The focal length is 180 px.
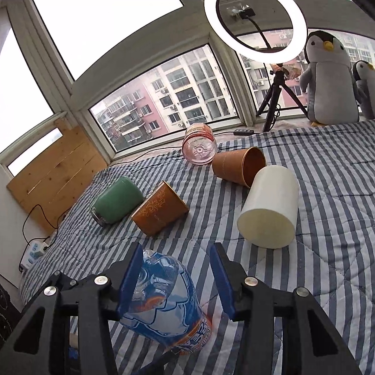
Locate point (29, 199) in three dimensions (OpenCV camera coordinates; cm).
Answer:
(-59.2, 3.4, 48.0)

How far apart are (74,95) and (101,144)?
300 millimetres

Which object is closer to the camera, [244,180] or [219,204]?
[244,180]

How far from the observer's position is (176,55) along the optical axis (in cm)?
48.5

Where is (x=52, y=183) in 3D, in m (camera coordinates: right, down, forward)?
(-0.549, -0.029, 0.579)

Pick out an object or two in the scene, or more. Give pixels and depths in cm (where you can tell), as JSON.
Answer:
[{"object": "ring light tripod", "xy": [276, 95]}, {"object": "cup", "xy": [166, 306], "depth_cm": 10.0}]

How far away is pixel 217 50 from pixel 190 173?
40.1 centimetres

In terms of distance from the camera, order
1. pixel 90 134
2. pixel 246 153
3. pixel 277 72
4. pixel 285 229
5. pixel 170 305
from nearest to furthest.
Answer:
pixel 170 305 → pixel 285 229 → pixel 246 153 → pixel 277 72 → pixel 90 134

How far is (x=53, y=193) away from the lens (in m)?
0.578

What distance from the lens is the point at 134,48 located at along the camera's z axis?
0.458 m

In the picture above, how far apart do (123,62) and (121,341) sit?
2.487 feet

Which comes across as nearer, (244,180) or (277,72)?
(244,180)

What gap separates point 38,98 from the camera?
575 mm

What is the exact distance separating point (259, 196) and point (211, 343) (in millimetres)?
176

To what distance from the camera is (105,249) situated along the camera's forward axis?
333 millimetres

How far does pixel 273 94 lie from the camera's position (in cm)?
39.3

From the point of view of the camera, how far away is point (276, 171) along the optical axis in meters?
0.218

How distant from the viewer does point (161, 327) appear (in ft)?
0.320
